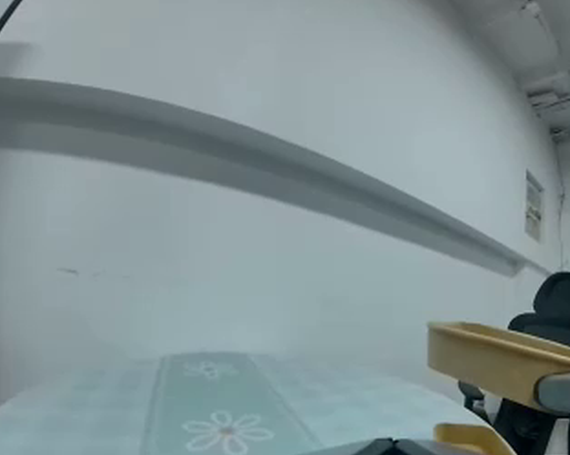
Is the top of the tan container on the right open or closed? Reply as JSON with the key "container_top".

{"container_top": "open"}

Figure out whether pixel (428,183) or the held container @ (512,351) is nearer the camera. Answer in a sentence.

In the comparison between the held container @ (512,351) and pixel (428,183), the closer to the camera is the held container @ (512,351).

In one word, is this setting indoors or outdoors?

Indoors

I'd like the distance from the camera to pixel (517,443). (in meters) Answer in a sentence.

Relative to the camera, pixel (517,443) sits at a depth of 0.547 m.

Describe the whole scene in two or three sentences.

A table with a pale checked covering and a green strip with white flower outlines stands in front of a plain white wall with a long ledge. On the right, a tan tray-like container is next to a grey rounded part, with a black office-style chair behind it. Part of the ceiling and a small opening or panel high on the wall are also visible at the right.

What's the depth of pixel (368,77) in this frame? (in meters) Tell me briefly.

The scene depth at pixel (368,77) is 1.196 m.

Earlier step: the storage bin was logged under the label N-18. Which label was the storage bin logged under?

Label N-18

